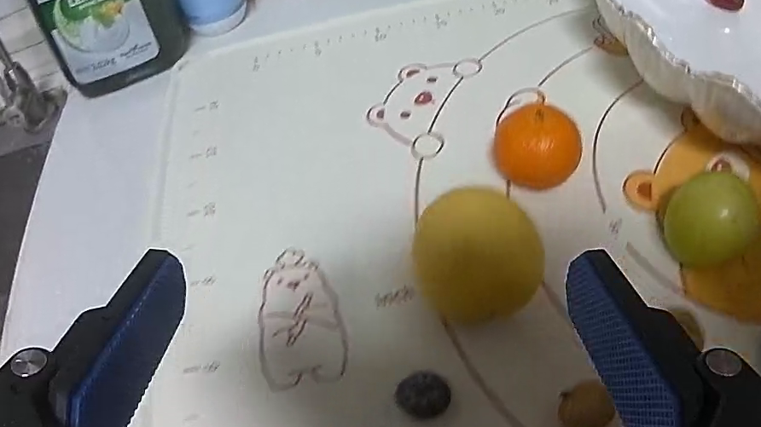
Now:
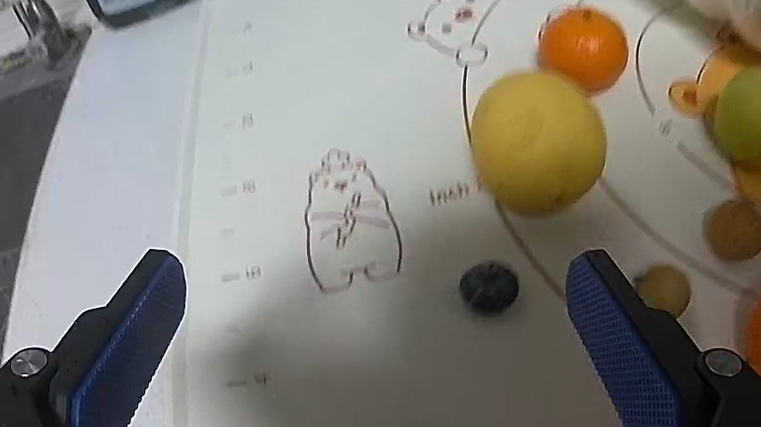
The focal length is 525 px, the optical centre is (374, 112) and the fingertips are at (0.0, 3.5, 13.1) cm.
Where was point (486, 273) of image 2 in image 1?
[420, 384]
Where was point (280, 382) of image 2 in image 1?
out of view
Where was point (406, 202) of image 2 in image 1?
[354, 303]
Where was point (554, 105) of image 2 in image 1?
[492, 221]
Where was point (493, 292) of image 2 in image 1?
[426, 402]
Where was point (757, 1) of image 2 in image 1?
[717, 96]
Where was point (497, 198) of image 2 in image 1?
[437, 305]
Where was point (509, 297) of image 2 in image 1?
[442, 406]
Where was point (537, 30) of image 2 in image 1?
[496, 116]
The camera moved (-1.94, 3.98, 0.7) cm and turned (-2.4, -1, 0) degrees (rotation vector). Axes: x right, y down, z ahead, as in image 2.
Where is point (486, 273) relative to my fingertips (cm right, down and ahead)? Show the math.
In image 1: (420, 384)
Lens distortion: too large to triangulate
Estimated depth ≈ 18.4 cm
Right of the camera ≈ 4.1 cm
Down from the camera ≈ 5.9 cm
Offset = (right, down, depth) − fingertips = (4.1, 5.9, 18.4) − (0.0, 3.5, 13.1) = (4.1, 2.4, 5.3) cm
Is that point where the fingertips would close? no
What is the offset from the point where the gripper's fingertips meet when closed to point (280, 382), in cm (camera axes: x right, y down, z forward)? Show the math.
In image 1: out of view, so can't triangulate
Estimated depth ≈ 17.5 cm
Right of the camera ≈ -3.5 cm
Down from the camera ≈ 10.1 cm
Offset = (right, down, depth) − fingertips = (-3.5, 10.1, 17.5) − (0.0, 3.5, 13.1) = (-3.5, 6.6, 4.4) cm
Is that point where the fingertips would close? no
